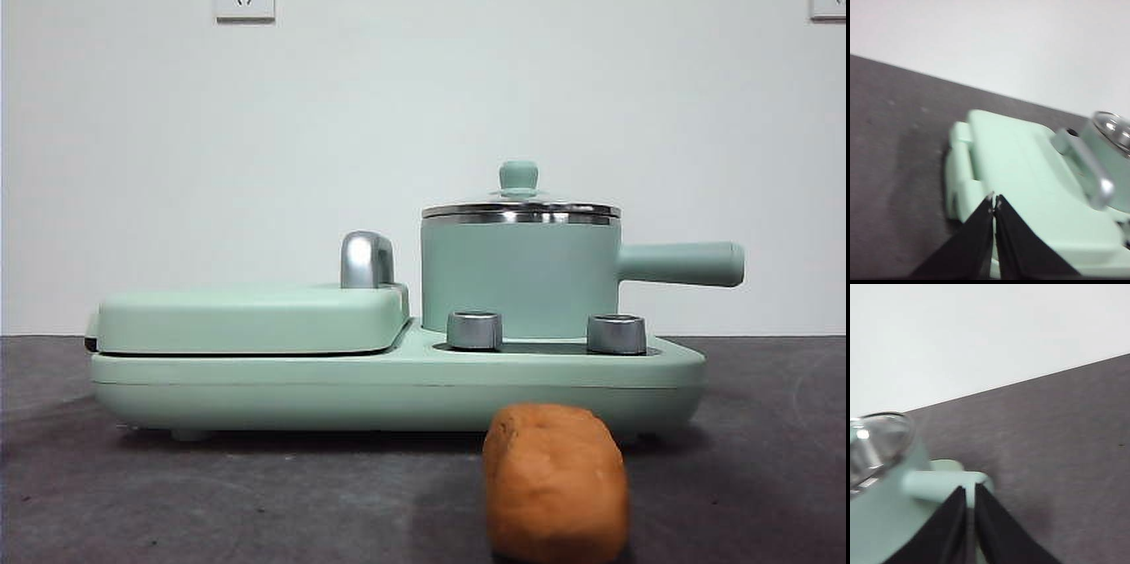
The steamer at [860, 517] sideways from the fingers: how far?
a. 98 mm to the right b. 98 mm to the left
b
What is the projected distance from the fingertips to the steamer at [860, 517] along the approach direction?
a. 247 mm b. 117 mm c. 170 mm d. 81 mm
c
